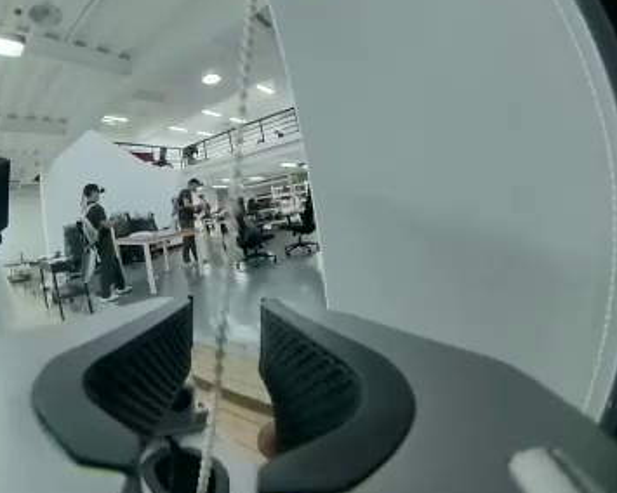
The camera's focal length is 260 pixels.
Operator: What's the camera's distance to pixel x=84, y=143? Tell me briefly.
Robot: 2.87 m.
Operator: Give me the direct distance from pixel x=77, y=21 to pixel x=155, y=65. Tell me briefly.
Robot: Estimated: 0.72 m.
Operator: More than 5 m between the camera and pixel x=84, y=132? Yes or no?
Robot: no
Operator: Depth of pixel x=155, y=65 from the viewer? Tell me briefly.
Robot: It's roughly 1.51 m from the lens.
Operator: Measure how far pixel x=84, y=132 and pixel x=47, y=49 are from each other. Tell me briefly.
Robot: About 1.71 m apart.
